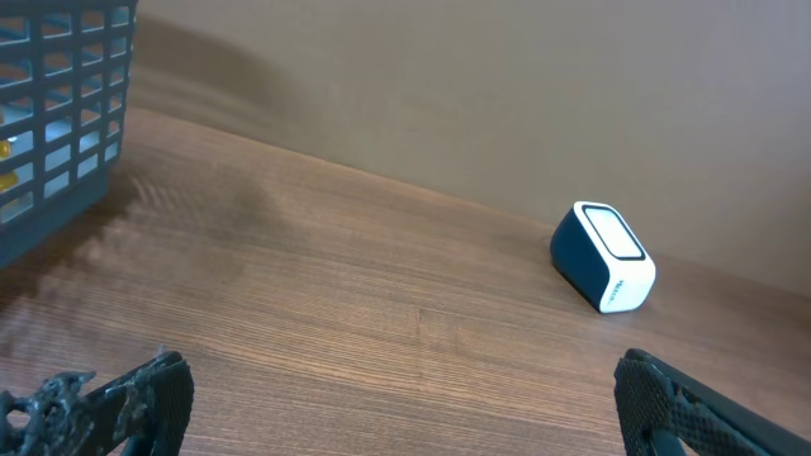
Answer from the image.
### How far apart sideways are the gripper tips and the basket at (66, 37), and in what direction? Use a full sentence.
In the left-right direction, the basket is displaced from the claw by 214 mm to the left.

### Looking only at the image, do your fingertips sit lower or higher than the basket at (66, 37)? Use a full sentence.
The fingertips are lower in the image.

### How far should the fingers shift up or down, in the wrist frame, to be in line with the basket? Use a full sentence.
In the wrist camera image, the vertical offset of the basket from the gripper's pointing line is 68 mm up.

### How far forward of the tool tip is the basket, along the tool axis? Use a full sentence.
Looking down the gripper's axis, the fingertips are behind the basket by 213 mm.

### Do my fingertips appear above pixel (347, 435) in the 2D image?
Yes.

